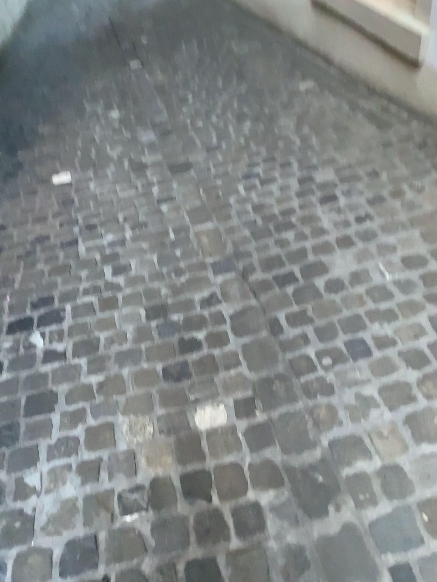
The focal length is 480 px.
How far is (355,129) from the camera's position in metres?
2.60

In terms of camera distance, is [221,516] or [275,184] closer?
[221,516]

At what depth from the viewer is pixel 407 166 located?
2225 mm

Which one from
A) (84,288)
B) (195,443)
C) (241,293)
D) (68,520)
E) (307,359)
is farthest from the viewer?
(84,288)

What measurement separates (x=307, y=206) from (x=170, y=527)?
4.72 ft

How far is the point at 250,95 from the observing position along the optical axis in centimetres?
328

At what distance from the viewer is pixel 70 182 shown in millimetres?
2768

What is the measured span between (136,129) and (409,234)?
2055mm

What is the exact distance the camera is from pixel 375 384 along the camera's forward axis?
4.62 feet

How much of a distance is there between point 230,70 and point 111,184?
5.63 feet

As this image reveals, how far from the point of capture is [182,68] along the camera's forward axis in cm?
407

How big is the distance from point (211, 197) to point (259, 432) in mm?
1321

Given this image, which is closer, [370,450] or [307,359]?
[370,450]

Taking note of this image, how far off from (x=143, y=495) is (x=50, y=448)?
33cm

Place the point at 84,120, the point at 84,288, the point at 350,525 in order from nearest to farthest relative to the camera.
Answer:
the point at 350,525
the point at 84,288
the point at 84,120

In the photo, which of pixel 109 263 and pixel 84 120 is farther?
pixel 84 120

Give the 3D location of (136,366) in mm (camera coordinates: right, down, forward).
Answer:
(-269, 270, 1606)

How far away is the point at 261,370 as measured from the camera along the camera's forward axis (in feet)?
5.01

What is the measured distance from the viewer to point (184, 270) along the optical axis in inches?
77.5

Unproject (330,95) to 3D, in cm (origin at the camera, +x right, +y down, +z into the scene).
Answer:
(70, -117, 300)

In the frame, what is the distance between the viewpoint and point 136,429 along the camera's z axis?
1.42 meters

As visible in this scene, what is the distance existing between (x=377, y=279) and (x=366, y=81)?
5.74 ft

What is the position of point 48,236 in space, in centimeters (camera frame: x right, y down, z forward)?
(-82, -23, 234)
